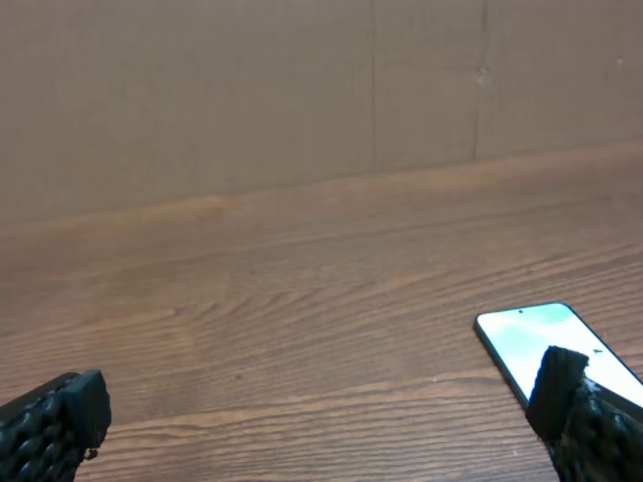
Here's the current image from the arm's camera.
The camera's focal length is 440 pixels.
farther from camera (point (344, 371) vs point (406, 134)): point (406, 134)
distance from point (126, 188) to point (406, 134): 39.3 centimetres
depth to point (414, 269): 41.4 centimetres
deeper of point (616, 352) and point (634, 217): point (634, 217)
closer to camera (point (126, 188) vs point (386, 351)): point (386, 351)
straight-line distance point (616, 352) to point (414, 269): 16.7 centimetres
